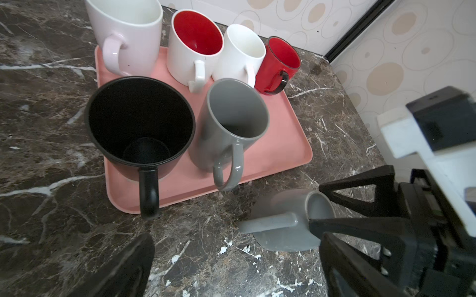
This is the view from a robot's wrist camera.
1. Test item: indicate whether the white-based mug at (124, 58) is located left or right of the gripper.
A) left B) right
A)
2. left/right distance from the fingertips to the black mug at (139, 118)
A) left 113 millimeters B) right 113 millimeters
A)
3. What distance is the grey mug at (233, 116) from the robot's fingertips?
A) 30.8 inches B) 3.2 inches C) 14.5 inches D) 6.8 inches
D)
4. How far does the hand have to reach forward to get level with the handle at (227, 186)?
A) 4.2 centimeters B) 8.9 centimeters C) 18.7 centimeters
B)
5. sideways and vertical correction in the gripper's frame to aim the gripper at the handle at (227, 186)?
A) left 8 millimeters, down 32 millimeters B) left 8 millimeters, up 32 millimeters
A)
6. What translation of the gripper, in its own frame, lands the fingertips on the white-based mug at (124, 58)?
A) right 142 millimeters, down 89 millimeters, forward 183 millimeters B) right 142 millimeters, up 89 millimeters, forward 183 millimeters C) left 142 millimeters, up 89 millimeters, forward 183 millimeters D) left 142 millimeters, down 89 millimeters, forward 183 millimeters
C)
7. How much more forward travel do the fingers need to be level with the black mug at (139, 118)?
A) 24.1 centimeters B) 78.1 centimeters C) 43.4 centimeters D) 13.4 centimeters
D)
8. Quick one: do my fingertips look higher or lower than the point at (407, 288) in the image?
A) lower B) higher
B)
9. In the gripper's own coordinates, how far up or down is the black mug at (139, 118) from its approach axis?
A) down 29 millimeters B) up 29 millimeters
B)
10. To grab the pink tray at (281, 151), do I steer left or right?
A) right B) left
A)
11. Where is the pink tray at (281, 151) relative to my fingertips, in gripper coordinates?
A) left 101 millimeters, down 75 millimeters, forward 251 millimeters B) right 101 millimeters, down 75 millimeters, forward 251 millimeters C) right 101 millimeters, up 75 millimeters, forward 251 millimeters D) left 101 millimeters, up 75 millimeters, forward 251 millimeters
B)
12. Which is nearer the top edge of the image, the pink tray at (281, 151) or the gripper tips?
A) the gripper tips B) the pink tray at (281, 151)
B)
